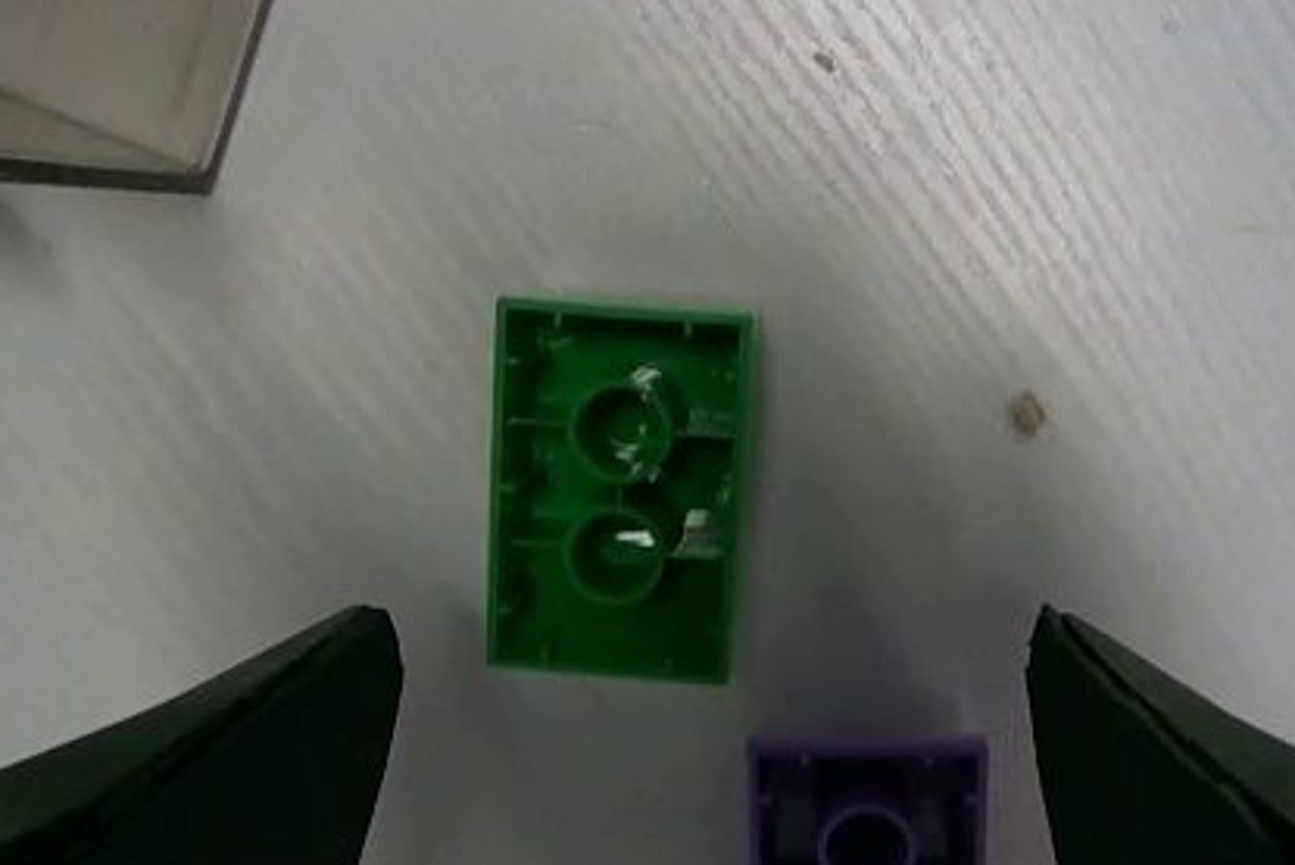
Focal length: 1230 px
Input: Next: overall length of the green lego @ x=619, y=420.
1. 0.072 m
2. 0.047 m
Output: 2
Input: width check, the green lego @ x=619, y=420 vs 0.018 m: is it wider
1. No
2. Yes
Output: 2
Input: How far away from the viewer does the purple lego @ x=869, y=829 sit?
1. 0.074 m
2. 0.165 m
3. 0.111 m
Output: 2
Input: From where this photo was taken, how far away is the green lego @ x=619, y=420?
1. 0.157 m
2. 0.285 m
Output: 1
